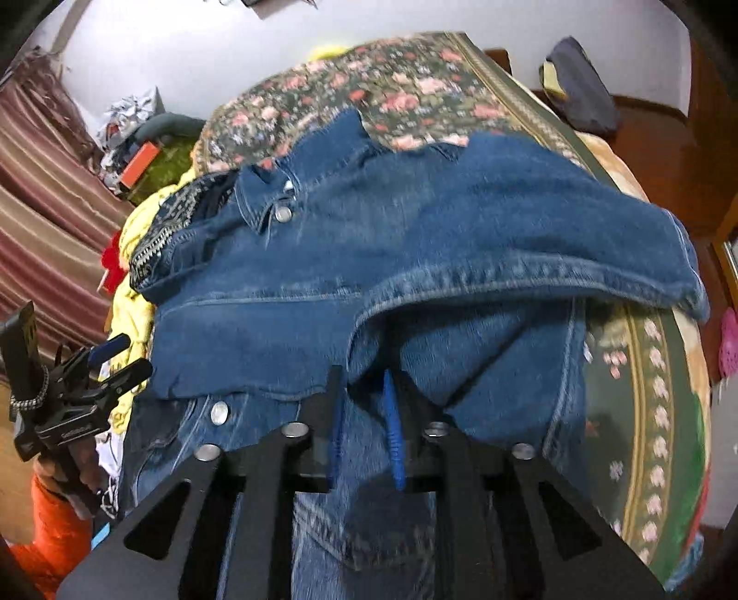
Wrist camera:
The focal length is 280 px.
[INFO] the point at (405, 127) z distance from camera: 32.4 centimetres
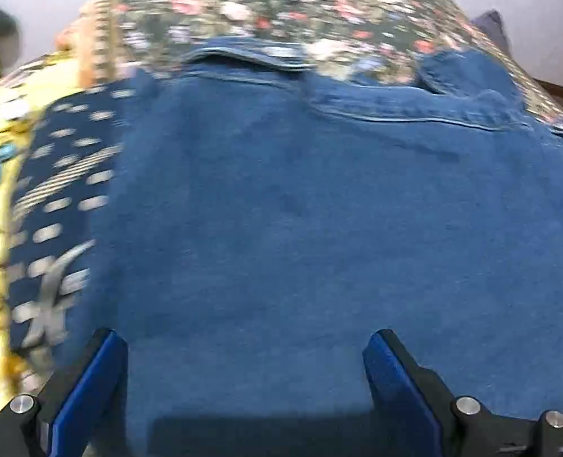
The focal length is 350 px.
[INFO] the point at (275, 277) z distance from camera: 13.1 centimetres
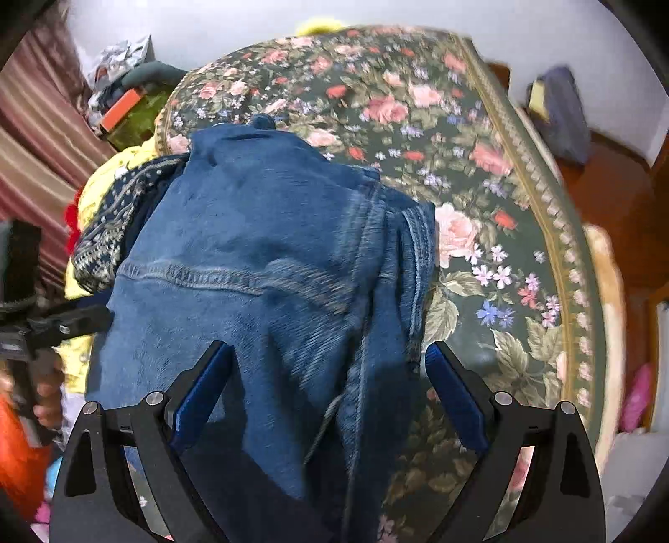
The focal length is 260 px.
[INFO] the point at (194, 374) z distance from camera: 8.0 centimetres
